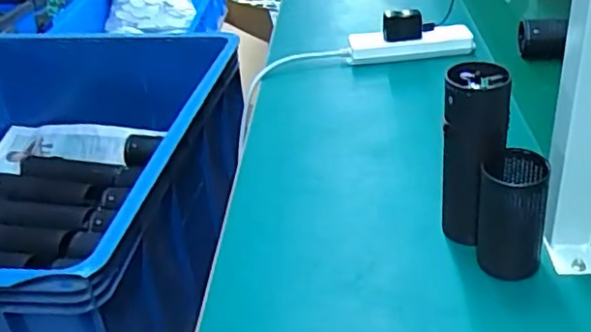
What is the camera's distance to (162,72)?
104.8cm

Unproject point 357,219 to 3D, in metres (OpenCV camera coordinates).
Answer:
(0.062, 0.053, 0.624)

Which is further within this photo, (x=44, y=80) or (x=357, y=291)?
(x=44, y=80)

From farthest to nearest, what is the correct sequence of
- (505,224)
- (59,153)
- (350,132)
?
(59,153) → (350,132) → (505,224)

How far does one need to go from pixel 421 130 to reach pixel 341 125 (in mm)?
103

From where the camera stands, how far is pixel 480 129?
0.509 meters

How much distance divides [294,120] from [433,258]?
12.49 inches

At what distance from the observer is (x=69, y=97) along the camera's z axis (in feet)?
3.713

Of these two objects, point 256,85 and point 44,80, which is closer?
point 256,85

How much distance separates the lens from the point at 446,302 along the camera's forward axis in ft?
1.698

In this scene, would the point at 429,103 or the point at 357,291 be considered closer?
the point at 357,291

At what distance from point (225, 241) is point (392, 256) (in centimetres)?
15.9

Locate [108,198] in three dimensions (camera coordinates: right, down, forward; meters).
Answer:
(-0.281, 0.049, 0.991)

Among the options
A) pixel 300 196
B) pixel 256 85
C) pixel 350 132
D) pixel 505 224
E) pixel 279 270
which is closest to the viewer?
pixel 505 224

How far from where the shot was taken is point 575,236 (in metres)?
0.539

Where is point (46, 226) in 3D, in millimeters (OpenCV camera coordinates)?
(-356, 87, 952)

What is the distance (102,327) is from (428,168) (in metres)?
0.360

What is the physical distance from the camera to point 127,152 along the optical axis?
1081 mm

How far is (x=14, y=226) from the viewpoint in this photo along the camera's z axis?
952mm

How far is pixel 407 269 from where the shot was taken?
55.7 cm

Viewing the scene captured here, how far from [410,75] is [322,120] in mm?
170

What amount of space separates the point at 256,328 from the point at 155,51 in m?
0.645

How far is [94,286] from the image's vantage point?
0.591 meters
